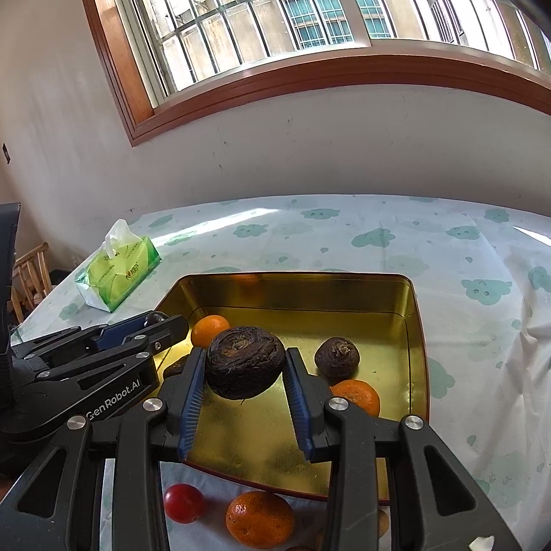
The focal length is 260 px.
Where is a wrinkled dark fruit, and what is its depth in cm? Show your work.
Location: (246, 358)
Opposite edges: (206, 363), (283, 363)
Size in pixels = 283 − 206 = 77 px
Real size ≈ 3.4 cm
Depth = focal length × real size / size in pixels = 260 × 3.4 / 77 = 11.5 cm
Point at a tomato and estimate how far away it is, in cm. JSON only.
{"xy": [182, 500], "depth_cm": 12.4}
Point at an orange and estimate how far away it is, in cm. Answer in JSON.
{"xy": [359, 393], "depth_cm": 14.8}
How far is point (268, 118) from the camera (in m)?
0.520
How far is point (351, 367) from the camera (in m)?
0.184
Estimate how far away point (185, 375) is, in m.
0.095
